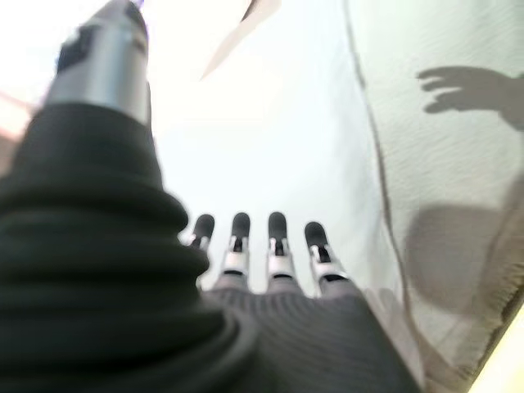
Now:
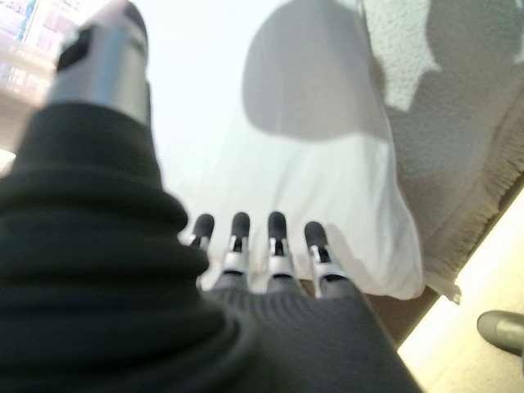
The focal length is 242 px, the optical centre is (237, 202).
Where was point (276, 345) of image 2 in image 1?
on the gripper
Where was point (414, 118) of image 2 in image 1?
[413, 252]
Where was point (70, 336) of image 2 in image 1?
on the gripper
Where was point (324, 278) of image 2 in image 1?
on the gripper
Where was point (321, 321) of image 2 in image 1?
on the gripper
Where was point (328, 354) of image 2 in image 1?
on the gripper
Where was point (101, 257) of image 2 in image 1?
on the gripper
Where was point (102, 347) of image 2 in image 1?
on the gripper
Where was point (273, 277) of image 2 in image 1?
on the gripper
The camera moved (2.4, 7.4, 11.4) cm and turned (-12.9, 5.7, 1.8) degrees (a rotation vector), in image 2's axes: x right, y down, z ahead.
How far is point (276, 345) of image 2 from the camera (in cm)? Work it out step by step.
In image 1: it moves with the camera, so can't triangulate
Depth by eye ≈ 6.5 cm
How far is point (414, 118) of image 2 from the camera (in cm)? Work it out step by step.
In image 1: (413, 252)
Lens distortion: small
Corrected for the turn = (413, 252) rotated by (12.9, -5.7, -1.8) degrees = (376, 191)
Parallax in y = 191 - 118 = 73 px
Pixels from centre = 191 - 202 = -11 px
Depth = (focal length * move down - pixels from centre * move ahead) / parallax = (242 * 7.4 - (-11) * 11.4) / 73 = (1790.8 - (-125.4)) / 73 = 1916.2 / 73 = 26.2 cm
